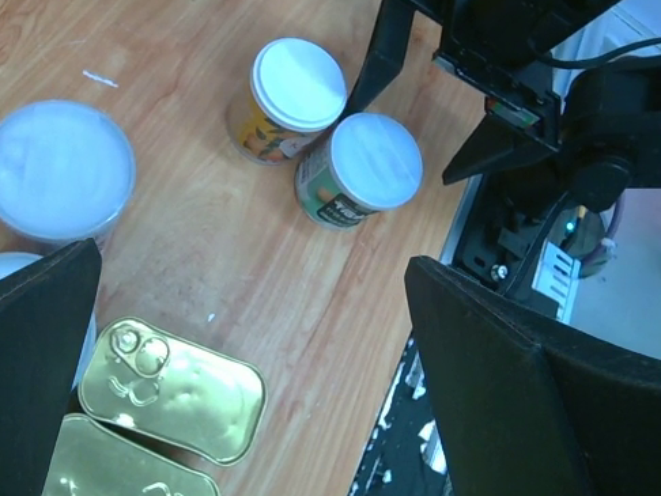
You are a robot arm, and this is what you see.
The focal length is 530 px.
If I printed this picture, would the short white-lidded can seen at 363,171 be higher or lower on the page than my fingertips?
higher
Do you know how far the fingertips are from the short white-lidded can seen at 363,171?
roughly 210 mm
